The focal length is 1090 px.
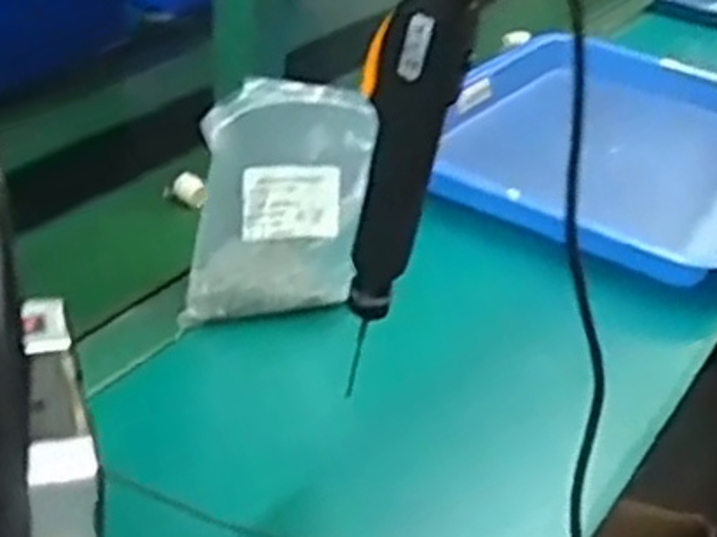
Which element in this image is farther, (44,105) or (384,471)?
(44,105)

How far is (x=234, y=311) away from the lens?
0.775 metres

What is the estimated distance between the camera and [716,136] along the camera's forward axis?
1.151 metres

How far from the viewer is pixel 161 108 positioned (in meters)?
1.289

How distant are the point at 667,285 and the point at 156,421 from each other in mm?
427

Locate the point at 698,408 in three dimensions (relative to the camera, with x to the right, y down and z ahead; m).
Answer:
(0.547, 0.227, 1.782)

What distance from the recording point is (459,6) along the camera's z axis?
0.516 m

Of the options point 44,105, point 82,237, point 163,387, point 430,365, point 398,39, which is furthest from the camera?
point 44,105

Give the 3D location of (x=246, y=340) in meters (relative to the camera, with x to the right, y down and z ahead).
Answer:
(-0.081, 0.052, 0.783)

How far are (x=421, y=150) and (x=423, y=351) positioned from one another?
0.954 ft

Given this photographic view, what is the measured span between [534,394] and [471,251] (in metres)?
0.132

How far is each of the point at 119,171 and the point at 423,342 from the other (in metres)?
0.598

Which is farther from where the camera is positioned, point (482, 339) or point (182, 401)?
point (482, 339)

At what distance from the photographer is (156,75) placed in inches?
50.55

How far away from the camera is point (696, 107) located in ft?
3.910

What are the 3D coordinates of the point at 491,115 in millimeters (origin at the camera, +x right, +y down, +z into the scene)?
(131, -151, 1091)

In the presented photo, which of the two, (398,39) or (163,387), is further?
(163,387)

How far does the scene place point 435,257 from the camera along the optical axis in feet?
2.840

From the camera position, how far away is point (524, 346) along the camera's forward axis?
832 millimetres

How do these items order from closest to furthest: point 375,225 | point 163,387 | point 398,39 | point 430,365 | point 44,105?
point 398,39
point 375,225
point 163,387
point 430,365
point 44,105

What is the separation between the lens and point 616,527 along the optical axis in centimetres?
114.0

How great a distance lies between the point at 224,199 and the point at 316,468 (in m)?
0.202

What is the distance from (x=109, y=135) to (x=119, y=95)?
0.053 metres
